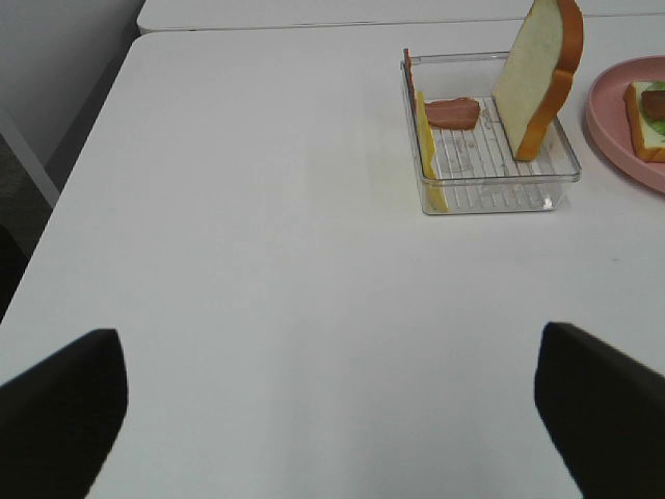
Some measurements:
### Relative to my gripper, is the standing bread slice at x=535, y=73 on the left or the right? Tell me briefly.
Right, I think.

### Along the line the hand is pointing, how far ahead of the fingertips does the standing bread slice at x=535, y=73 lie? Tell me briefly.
38 cm or so.

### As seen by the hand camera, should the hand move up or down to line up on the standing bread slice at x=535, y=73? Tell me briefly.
Up, in the camera frame.

